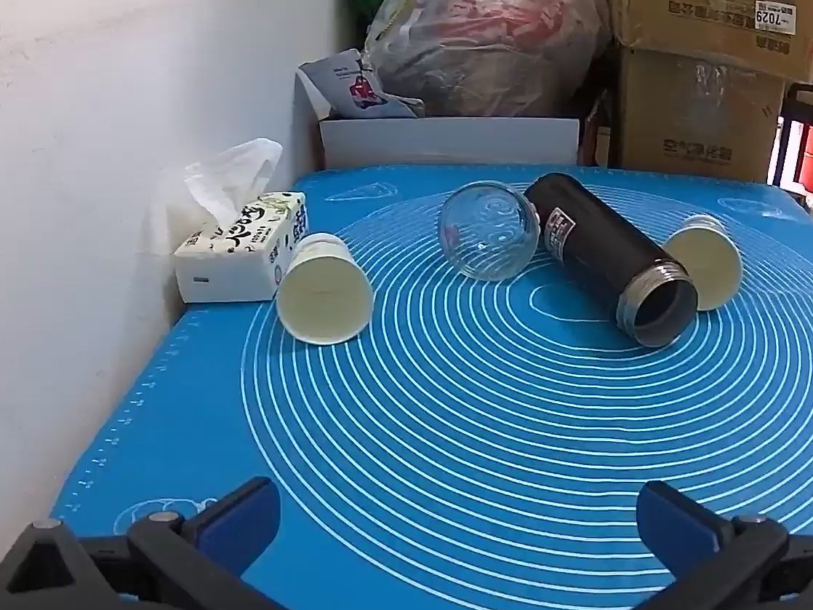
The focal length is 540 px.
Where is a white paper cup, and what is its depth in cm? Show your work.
Position in the image: (323, 301)
Edges: (294, 253), (349, 339)
Size in pixels = √((349 - 294)² + (339 - 253)²) = 102 px
Actual size ≈ 7.3 cm
Distance from the camera = focal length · actual size / size in pixels = 540 · 7.3 / 102 = 38.6 cm
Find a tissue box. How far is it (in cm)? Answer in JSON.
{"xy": [235, 265], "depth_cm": 41.6}
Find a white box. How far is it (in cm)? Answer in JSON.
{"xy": [441, 140], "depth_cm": 69.3}
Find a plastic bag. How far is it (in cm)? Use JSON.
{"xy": [469, 41], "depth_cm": 67.1}
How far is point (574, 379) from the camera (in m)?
0.351
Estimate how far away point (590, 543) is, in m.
0.252
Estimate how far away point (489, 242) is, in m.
0.477
